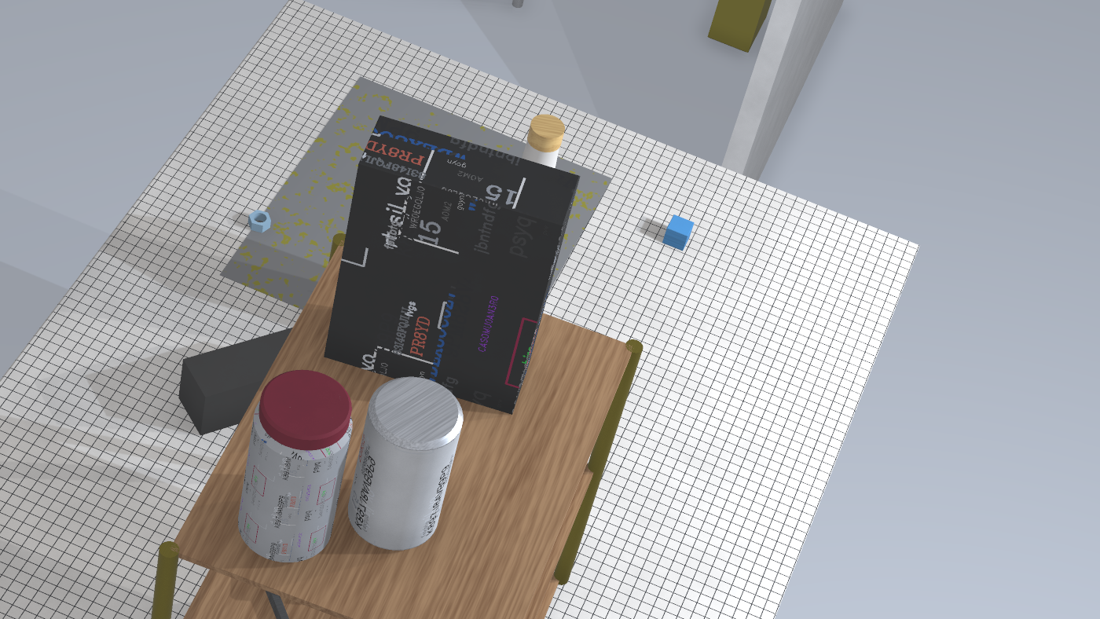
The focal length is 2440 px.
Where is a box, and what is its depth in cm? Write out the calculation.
Position in the image: (447, 262)
Endpoints: (346, 234), (546, 295)
Size in pixels = √((546 − 346)² + (295 − 234)²) = 209 px
True size ≈ 15.2 cm
Distance = focal length × true size ÷ size in pixels = 2440 × 15.2 ÷ 209 = 177.5 cm
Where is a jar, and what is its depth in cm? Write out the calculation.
Position in the image: (295, 466)
Endpoints: (248, 457), (343, 475)
Size in pixels = √((343 − 248)² + (475 − 457)²) = 97 px
True size ≈ 6.6 cm
Distance = focal length × true size ÷ size in pixels = 2440 × 6.6 ÷ 97 = 166.0 cm
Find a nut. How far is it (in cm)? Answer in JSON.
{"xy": [259, 217], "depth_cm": 237.6}
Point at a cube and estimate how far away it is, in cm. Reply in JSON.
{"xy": [678, 232], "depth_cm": 244.7}
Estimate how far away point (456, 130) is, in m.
2.52
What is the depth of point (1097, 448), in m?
3.66
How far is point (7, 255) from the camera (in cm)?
351.7
